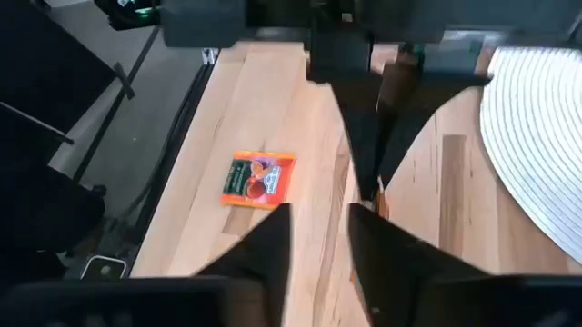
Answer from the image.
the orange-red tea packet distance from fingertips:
229 mm.
